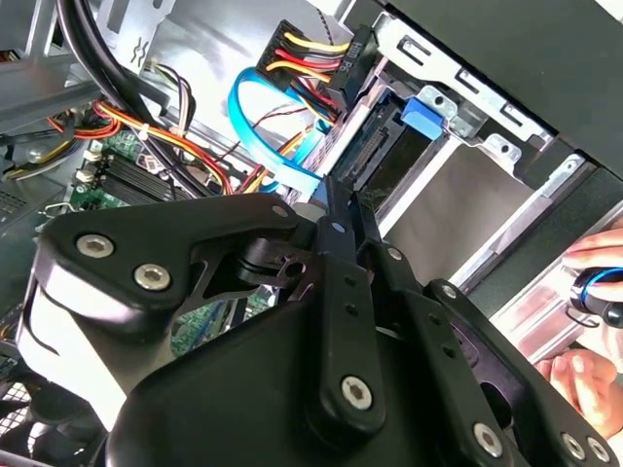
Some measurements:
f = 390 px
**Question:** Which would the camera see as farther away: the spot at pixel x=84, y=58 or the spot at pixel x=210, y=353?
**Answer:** spot at pixel x=84, y=58

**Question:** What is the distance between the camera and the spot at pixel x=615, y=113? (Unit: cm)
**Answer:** 14

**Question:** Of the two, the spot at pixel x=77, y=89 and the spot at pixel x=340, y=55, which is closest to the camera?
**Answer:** spot at pixel x=340, y=55

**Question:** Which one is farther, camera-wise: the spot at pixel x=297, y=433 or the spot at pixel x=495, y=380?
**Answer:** spot at pixel x=495, y=380

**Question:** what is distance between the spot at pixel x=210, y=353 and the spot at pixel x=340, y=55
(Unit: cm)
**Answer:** 11

